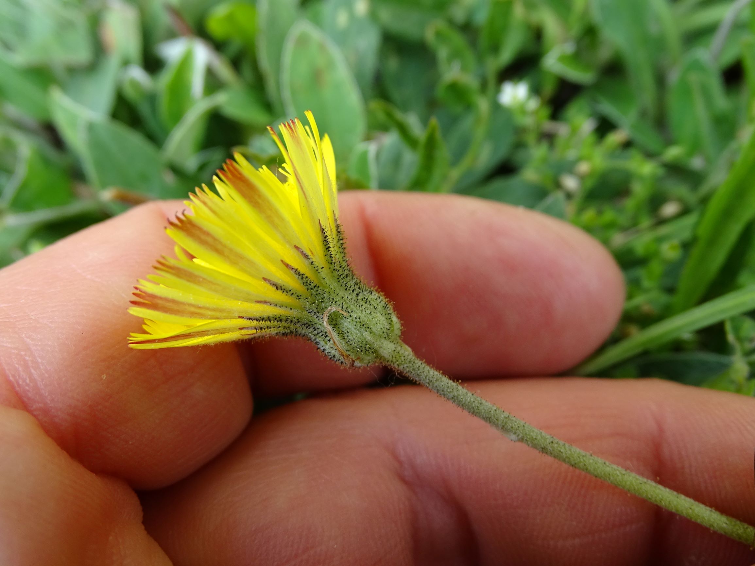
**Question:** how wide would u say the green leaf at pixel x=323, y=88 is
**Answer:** Approx. 14 mm.

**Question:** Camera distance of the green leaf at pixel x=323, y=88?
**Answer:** Approx. 159 mm.

